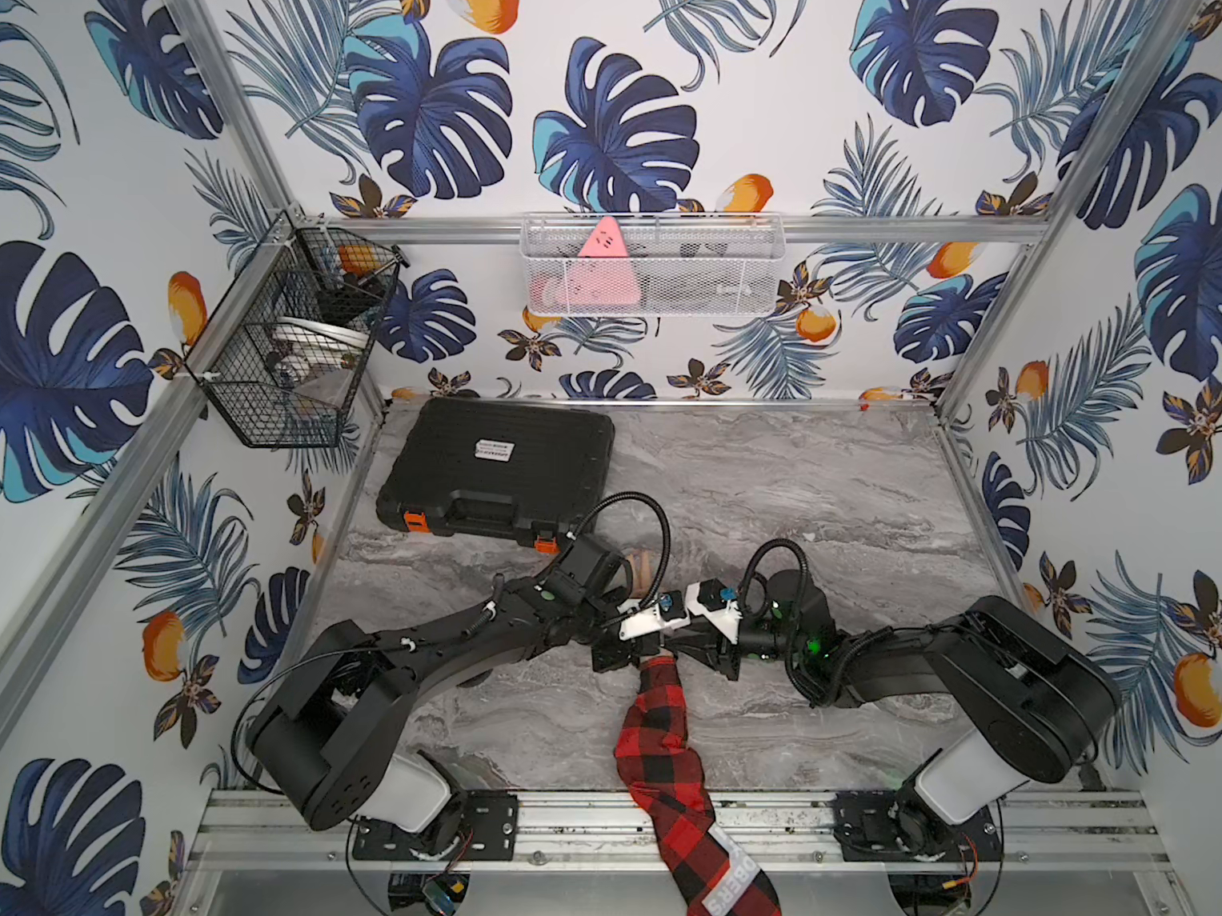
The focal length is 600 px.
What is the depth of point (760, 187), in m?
0.910
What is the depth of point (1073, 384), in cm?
91.5
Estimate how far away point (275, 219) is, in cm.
90.2
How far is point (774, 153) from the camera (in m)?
0.875
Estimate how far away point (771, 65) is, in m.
0.783
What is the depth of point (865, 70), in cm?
79.3
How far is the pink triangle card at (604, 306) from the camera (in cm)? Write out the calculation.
Opposite edges: (572, 306), (637, 306)
Physical span ~ 10.0 cm
Apparent span = 637 - 572 = 65 px
Depth = focal length * physical span / apparent span = 600 * 10.0 / 65 = 92.3 cm
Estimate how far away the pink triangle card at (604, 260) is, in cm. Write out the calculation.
Opposite edges: (604, 215), (604, 306)
Physical span ~ 13.5 cm
Apparent span = 306 - 215 = 91 px
Depth = focal length * physical span / apparent span = 600 * 13.5 / 91 = 89.0 cm
